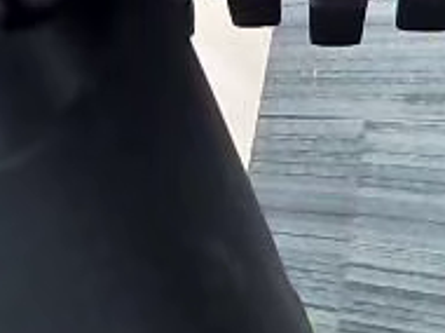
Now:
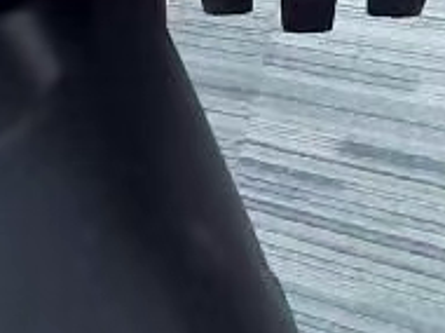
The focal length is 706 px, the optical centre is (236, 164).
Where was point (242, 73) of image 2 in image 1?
[336, 197]
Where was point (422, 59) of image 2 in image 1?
out of view
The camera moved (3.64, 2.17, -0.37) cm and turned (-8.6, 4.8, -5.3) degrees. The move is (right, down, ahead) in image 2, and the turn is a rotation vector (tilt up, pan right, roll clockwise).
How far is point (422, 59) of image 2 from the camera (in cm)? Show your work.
Match in image 1: out of view, so can't triangulate
Depth ≈ 60.4 cm
